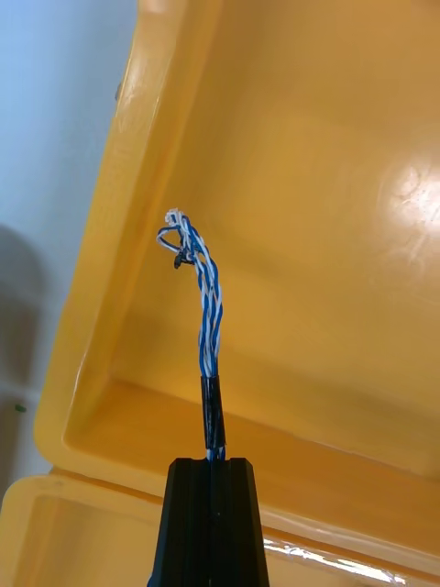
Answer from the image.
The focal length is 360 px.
From where the camera is, is the surface at x=294, y=518 the more distant one compared to the surface at x=89, y=565? Yes or no?
=> no
How far into the scene is the surface at x=178, y=366, counting from the camera?
=> about 24.7 cm
Which one is more in the foreground, the surface at x=186, y=2 or the surface at x=38, y=46?
=> the surface at x=186, y=2
Distance of the surface at x=181, y=427 from the lens?
=> about 23.3 cm
Using depth, how far is the surface at x=186, y=2 from the surface at x=178, y=366?
=> about 19.5 cm
the surface at x=81, y=231 further than 13 cm from cam
Yes or no?
=> yes
What distance is there between the surface at x=81, y=231 and the surface at x=89, y=565?
=> about 28.8 cm
